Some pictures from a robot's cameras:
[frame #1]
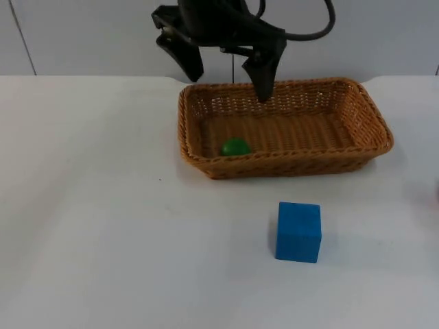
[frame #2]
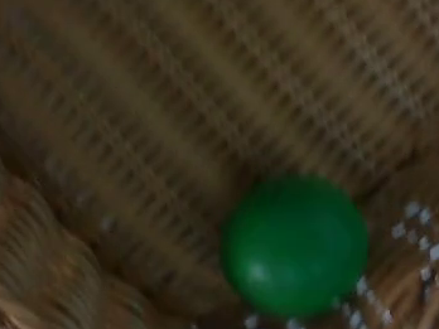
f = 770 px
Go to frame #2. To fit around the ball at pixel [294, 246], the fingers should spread 41 millimeters.
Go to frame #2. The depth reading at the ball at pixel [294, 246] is 217 millimeters.
